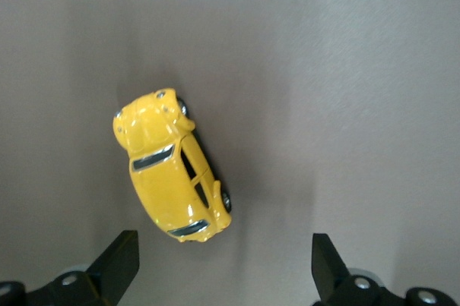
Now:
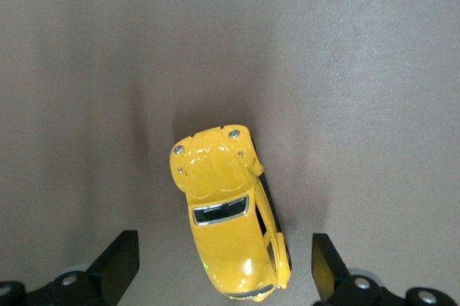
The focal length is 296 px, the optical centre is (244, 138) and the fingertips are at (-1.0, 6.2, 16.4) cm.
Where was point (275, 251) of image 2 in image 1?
[206, 192]
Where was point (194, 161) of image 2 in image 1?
[130, 121]
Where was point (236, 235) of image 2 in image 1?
[165, 175]
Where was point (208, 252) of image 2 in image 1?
[145, 193]
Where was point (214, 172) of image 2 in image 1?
[145, 128]
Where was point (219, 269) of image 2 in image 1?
[155, 207]
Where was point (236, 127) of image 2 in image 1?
[164, 90]
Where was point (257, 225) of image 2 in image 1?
[182, 167]
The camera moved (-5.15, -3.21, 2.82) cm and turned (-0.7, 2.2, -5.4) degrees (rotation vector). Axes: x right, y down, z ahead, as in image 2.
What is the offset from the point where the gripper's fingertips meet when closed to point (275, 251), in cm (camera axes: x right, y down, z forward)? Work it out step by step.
In image 1: (206, 192)
Lens distortion: small
With the camera's turn undone = (206, 192) rotated by (0.7, -2.2, 5.4) degrees = (190, 184)
Disparity in x = 190 − 275 = -85 px
Pixels from centre = 190 − 244 = -54 px
Depth = (focal length × move right − pixels from centre × move ahead) ÷ disparity = (296 × (-5.15) − (-54) × 2.82) ÷ (-85) = (-1524.4 − (-152.28)) ÷ (-85) = -1372.12 ÷ (-85) = 16.1 cm
Right of the camera = (x − centre x) × depth ÷ focal length = (275 − 244) × 16.1 ÷ 296 = 1.7 cm
Down from the camera = (y − centre y) × depth ÷ focal length = (251 − 138) × 16.1 ÷ 296 = 6.1 cm
From the fingertips = (right, down, depth) − fingertips = (1.7, 6.1, 16.1) − (-1.0, 6.2, 16.4) = (2.7, -0.1, -0.3) cm
Would the fingertips close on that exact spot? maybe
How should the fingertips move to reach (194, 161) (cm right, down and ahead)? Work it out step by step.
In image 1: (130, 121)
Lens distortion: small
With the camera's turn undone = (130, 121) rotated by (0.7, -2.2, 5.4) degrees = (119, 106)
Disparity in x = 119 − 194 = -75 px
Pixels from centre = 119 − 244 = -125 px
Depth = (focal length × move right − pixels from centre × move ahead) ÷ disparity = (296 × (-5.15) − (-125) × 2.82) ÷ (-75) = (-1524.4 − (-352.5)) ÷ (-75) = -1171.9 ÷ (-75) = 15.6 cm
Right of the camera = (x − centre x) × depth ÷ focal length = (194 − 244) × 15.6 ÷ 296 = -2.6 cm
Down from the camera = (y − centre y) × depth ÷ focal length = (161 − 138) × 15.6 ÷ 296 = 1.2 cm
From the fingertips = (right, down, depth) − fingertips = (-2.6, 1.2, 15.6) − (-1.0, 6.2, 16.4) = (-1.6, -5.0, -0.8) cm
Would the fingertips close on that exact spot? no
